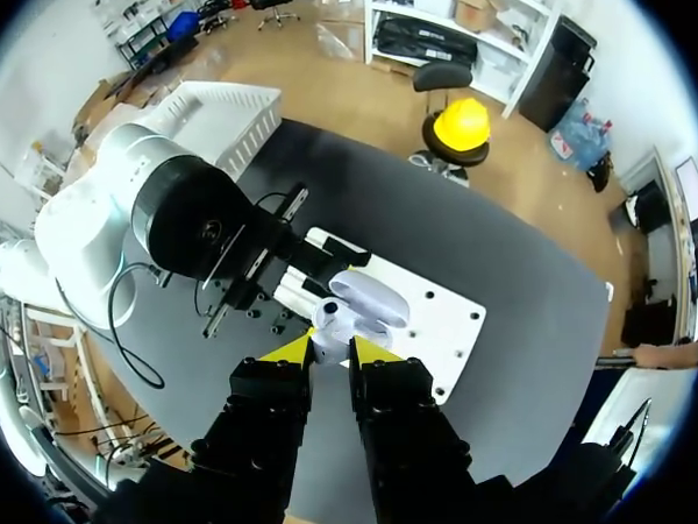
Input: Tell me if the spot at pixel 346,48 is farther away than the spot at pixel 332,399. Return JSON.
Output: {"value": true}
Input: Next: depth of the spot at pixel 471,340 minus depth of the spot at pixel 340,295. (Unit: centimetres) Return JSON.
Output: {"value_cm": 18.4}
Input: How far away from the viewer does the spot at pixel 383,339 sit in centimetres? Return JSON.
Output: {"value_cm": 13.7}
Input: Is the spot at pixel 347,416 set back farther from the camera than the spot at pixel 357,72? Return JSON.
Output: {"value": false}
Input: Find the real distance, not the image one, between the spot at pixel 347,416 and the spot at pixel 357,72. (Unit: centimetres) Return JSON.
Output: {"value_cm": 200.7}
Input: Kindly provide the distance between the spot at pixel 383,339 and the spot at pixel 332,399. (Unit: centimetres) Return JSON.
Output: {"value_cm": 23.9}
